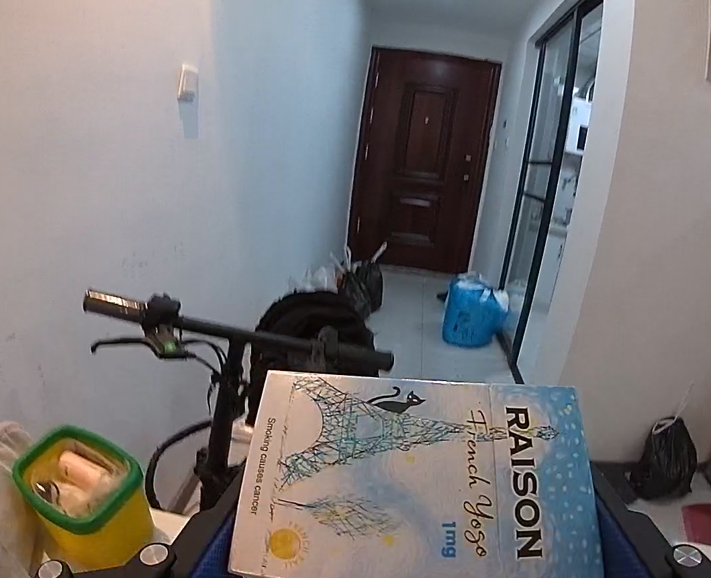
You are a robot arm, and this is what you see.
Question: camera to point column 191, row 215 distance pls
Give it in inches. No need to be exact. Return JSON.
Answer: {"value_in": 45}

Question: Point column 558, row 235 or point column 540, row 55: which one is farther away from the camera? Return JSON.
Answer: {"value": "point column 540, row 55"}

Question: What's the distance between point column 558, row 235 and point column 492, row 66? Give it in inches. No need to be exact. Return JSON.
Answer: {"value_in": 87}

